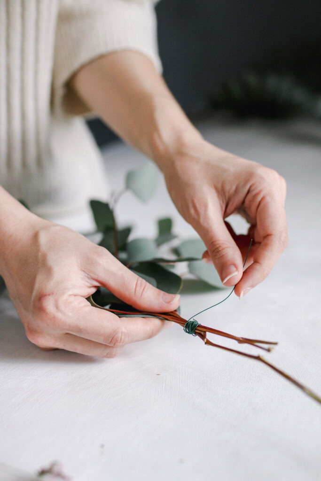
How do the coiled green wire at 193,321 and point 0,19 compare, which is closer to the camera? the coiled green wire at 193,321
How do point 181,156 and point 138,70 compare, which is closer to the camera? point 181,156
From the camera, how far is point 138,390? 47.6 centimetres
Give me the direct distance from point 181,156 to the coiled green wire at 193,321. 16.4 centimetres
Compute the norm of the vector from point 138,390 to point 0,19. 41.1 centimetres
